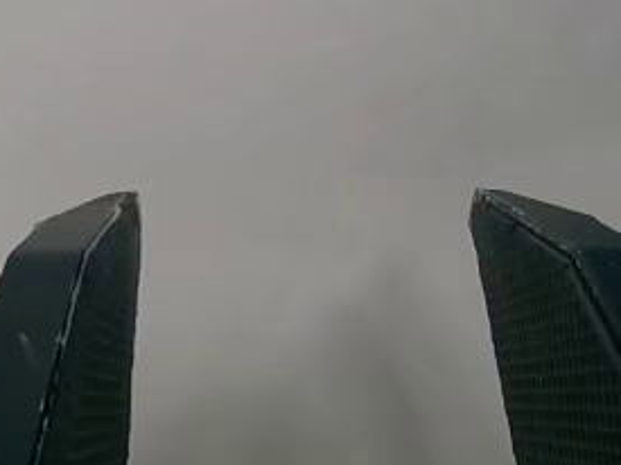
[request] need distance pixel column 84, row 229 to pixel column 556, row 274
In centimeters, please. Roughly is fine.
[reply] 4 cm.
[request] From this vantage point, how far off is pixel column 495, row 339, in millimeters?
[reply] 105 mm.
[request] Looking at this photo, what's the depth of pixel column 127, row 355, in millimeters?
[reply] 95 mm.
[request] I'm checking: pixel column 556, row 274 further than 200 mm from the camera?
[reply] No.
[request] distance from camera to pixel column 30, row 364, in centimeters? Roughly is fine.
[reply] 7 cm.
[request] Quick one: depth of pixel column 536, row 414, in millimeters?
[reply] 89 mm.
